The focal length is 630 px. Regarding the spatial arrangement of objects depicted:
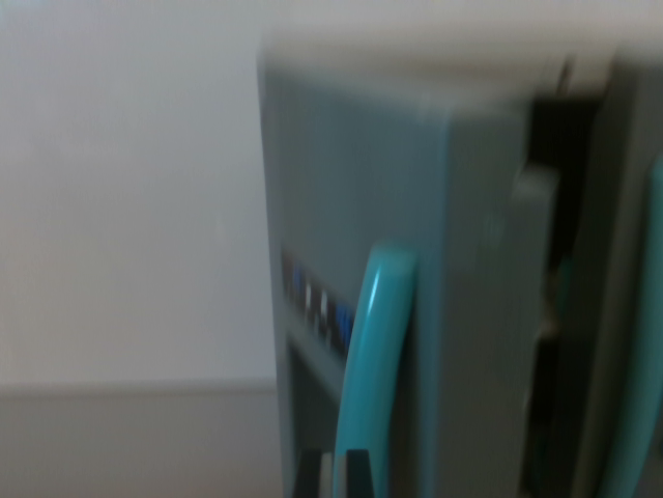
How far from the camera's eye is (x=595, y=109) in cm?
32.4

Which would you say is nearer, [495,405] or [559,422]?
[495,405]

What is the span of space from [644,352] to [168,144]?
392 millimetres

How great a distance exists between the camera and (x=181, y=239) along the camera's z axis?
57.0 centimetres

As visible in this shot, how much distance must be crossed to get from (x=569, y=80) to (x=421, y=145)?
16.1cm

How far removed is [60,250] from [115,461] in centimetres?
23.5

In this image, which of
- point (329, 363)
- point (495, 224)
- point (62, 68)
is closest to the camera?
point (495, 224)

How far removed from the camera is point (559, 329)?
0.376m

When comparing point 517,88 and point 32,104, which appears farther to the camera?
point 32,104

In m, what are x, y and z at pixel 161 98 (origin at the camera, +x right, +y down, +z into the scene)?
(-0.142, -0.128, 0.518)

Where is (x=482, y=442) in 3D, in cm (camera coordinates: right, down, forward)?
(5.5, 7.0, 24.1)

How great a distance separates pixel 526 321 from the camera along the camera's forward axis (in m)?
0.226

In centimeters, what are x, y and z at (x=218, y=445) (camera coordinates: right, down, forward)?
(-12.2, 19.6, 65.9)

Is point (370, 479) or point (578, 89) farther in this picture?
point (578, 89)

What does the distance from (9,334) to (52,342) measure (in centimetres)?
3.8

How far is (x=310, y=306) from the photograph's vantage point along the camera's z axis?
0.320 meters

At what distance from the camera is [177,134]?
20.88 inches

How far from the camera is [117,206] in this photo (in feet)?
1.820

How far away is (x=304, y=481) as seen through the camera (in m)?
0.126

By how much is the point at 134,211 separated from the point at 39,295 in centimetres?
12.3

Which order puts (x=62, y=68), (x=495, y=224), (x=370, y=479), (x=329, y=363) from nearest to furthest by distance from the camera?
1. (x=370, y=479)
2. (x=495, y=224)
3. (x=329, y=363)
4. (x=62, y=68)

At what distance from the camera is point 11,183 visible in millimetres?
542

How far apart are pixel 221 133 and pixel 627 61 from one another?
0.329 metres
